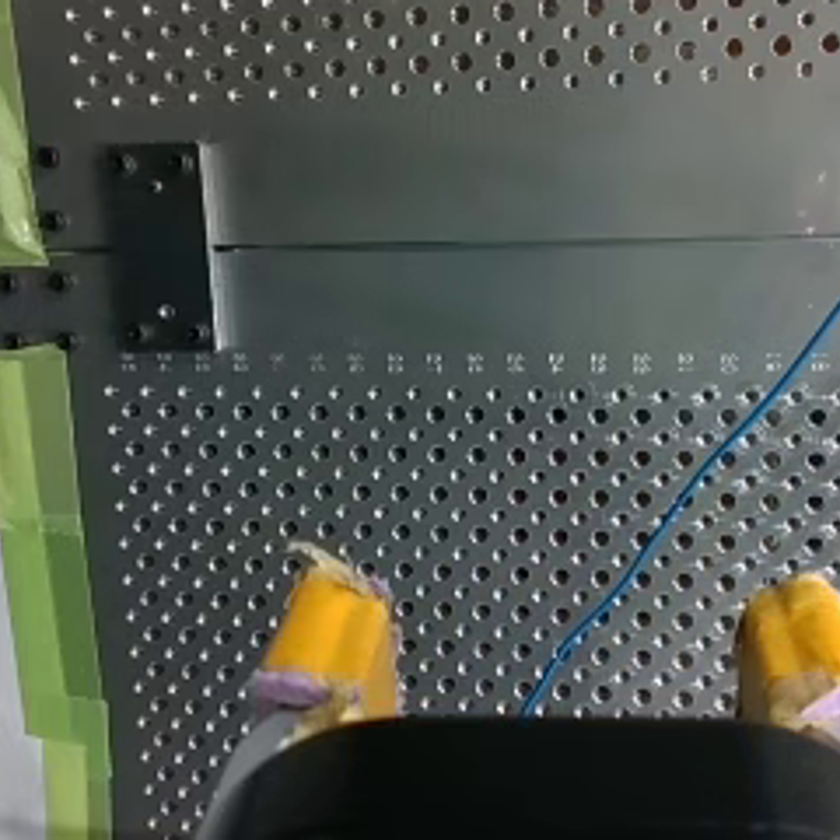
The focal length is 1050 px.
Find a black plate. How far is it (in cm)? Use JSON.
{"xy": [159, 246], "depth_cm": 51.3}
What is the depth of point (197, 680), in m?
0.561
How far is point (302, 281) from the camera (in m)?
0.508
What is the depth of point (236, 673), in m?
0.556
